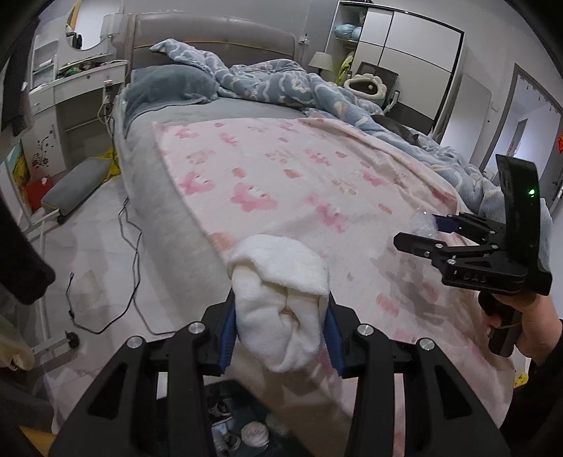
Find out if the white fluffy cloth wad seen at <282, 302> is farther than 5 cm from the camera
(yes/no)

yes

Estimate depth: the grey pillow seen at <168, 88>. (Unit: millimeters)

631 mm

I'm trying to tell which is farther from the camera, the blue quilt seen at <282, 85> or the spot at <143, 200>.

the blue quilt seen at <282, 85>

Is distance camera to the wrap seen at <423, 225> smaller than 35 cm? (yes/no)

yes

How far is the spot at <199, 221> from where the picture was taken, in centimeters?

25.1 cm

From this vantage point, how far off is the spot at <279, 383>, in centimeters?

16.3 cm

